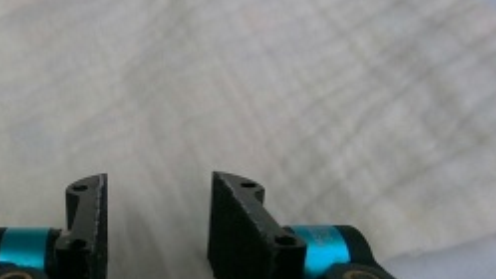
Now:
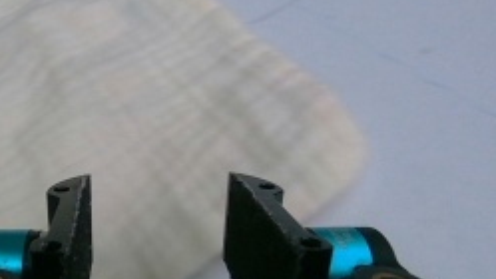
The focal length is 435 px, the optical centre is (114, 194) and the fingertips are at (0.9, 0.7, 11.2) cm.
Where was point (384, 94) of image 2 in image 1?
out of view
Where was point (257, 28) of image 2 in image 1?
out of view
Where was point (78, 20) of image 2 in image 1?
out of view
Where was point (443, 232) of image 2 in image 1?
out of view
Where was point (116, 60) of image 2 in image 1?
out of view
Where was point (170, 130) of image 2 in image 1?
[324, 87]
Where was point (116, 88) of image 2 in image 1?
[259, 26]
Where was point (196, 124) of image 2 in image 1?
[359, 83]
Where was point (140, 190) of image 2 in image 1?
[284, 158]
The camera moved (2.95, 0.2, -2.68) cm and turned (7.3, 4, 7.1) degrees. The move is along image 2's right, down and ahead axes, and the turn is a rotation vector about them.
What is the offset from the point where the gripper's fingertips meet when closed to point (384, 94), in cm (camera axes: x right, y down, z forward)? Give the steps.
Same point in image 1: out of view, so can't triangulate
Depth ≈ 15.9 cm
Right of the camera = (x - centre x) * depth / focal length = (384 - 114) * 15.9 / 435 = 9.9 cm
Down from the camera = (y - centre y) * depth / focal length = (94 - 194) * 15.9 / 435 = -3.7 cm
Offset = (right, down, depth) - fingertips = (9.9, -3.7, 15.9) - (0.9, 0.7, 11.2) = (9.0, -4.4, 4.7) cm
If I closed now, would that point be between the fingertips? no
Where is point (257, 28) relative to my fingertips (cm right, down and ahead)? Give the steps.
Same point in image 1: out of view, so can't triangulate
Depth ≈ 18.5 cm
Right of the camera = (x - centre x) * depth / focal length = (257 - 114) * 18.5 / 435 = 6.1 cm
Down from the camera = (y - centre y) * depth / focal length = (28 - 194) * 18.5 / 435 = -7.1 cm
Offset = (right, down, depth) - fingertips = (6.1, -7.1, 18.5) - (0.9, 0.7, 11.2) = (5.2, -7.8, 7.3) cm
If I closed now, would that point be between the fingertips? no
